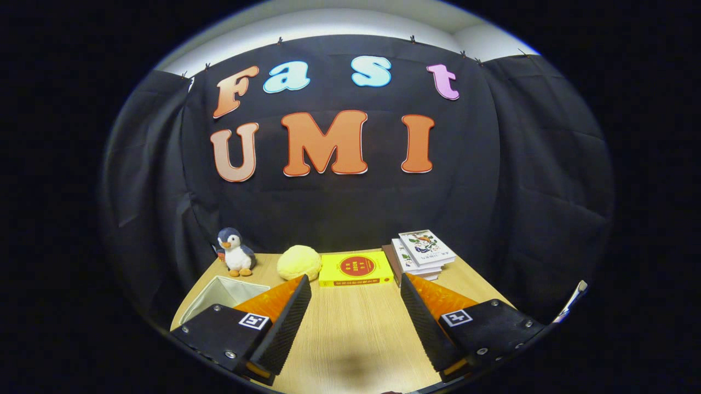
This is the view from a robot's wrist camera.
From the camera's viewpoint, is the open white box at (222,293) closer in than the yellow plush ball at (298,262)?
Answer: yes
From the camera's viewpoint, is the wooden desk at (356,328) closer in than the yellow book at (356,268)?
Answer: yes
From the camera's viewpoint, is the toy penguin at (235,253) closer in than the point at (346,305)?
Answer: no
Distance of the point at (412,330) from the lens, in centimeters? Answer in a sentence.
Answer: Relative to the camera, the point at (412,330) sits at a depth of 33.6 centimeters.
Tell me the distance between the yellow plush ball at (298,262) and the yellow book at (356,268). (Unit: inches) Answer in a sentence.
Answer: The real-world distance between the yellow plush ball at (298,262) and the yellow book at (356,268) is approximately 7.9 inches.
